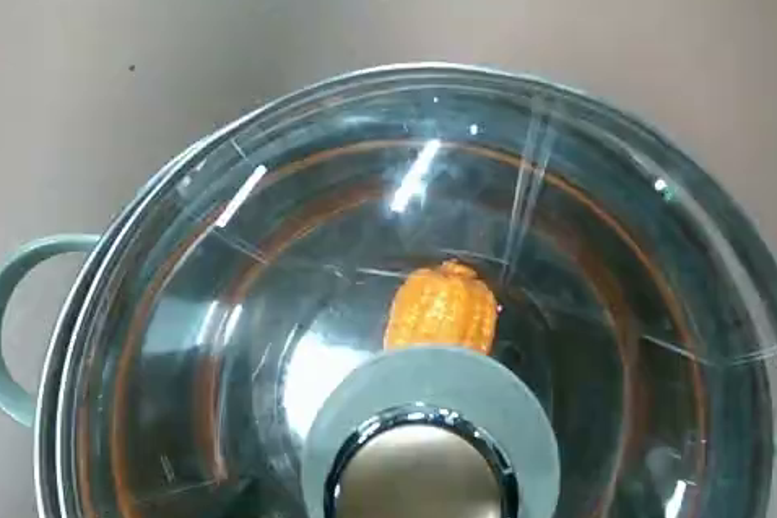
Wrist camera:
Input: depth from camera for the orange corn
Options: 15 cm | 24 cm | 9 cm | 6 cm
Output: 24 cm
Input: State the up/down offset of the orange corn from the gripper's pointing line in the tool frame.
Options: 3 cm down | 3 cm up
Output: 3 cm up
